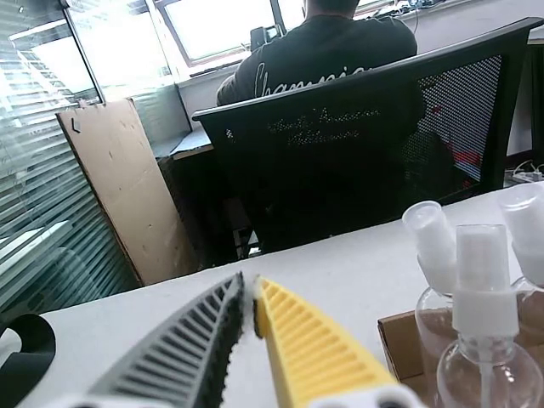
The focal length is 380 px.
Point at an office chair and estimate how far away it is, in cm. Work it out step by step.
Location: (357, 137)
Edge pixels: (231, 184), (515, 103)
Size in pixels = √((515 − 231)² + (184 − 103)²) = 295 px
True size ≈ 45.1 cm
Distance from the camera = focal length × true size ÷ size in pixels = 380 × 45.1 ÷ 295 = 58.1 cm
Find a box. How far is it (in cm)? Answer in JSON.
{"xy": [407, 339], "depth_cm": 25.8}
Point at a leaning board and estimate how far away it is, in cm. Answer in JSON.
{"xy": [120, 188], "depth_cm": 109.8}
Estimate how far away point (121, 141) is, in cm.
117.6
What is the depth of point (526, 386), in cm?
15.4
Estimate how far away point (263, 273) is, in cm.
46.4
